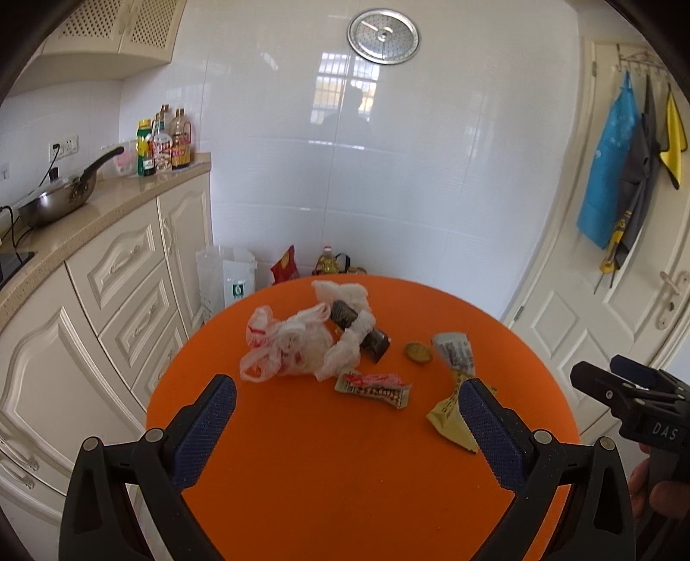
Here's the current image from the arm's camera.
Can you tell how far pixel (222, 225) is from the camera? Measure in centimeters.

approx. 121.2 cm

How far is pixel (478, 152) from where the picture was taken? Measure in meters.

approx. 1.019 m

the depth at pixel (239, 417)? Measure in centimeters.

approx. 27.9 cm

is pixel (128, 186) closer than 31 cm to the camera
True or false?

false

